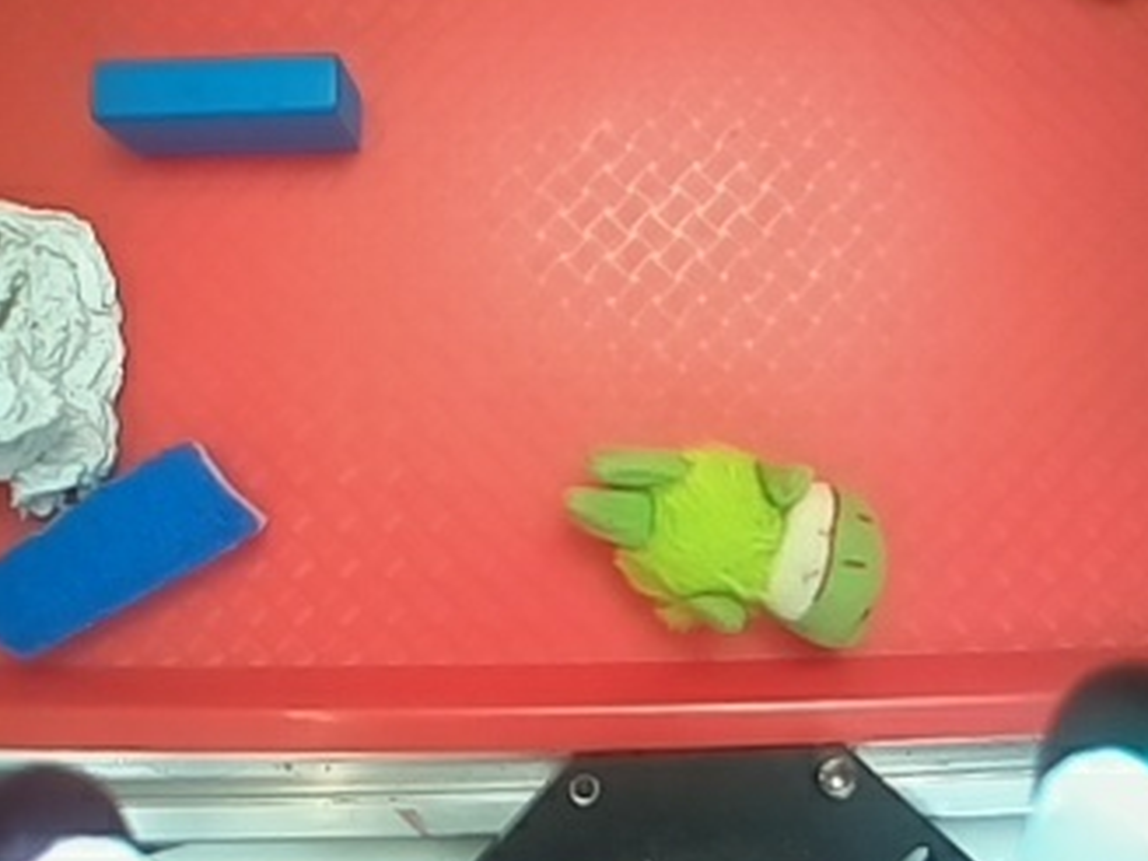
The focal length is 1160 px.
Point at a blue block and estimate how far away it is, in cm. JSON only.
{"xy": [166, 519], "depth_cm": 27.0}
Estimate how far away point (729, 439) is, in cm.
29.1
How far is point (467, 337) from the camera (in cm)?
29.4
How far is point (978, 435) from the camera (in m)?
0.292
